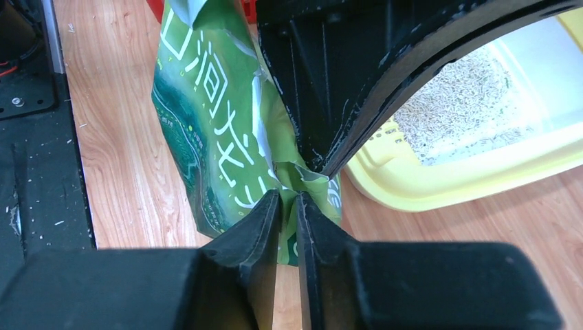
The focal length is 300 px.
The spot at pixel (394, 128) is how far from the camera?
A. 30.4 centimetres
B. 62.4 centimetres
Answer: A
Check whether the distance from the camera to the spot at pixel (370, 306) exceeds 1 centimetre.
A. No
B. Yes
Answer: B
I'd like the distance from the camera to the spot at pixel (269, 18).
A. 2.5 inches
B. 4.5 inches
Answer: B
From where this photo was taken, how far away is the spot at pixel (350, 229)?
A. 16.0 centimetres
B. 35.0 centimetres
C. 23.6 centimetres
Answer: B
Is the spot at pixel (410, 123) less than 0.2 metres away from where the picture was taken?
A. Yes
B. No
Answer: B
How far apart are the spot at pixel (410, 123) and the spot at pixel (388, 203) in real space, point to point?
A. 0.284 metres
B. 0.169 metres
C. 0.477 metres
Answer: B
